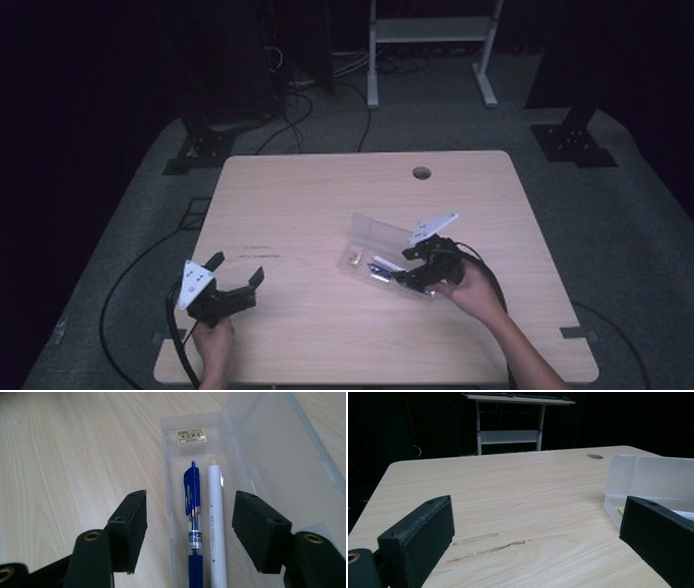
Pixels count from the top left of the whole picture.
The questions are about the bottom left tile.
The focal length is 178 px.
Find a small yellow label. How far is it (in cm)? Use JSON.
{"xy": [190, 436], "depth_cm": 21.3}
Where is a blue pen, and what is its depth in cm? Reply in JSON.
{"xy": [194, 510], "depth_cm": 16.3}
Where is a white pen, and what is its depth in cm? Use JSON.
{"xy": [217, 515], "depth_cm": 15.9}
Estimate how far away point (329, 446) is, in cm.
19.8
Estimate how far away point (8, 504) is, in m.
0.19
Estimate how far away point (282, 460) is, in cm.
12.4
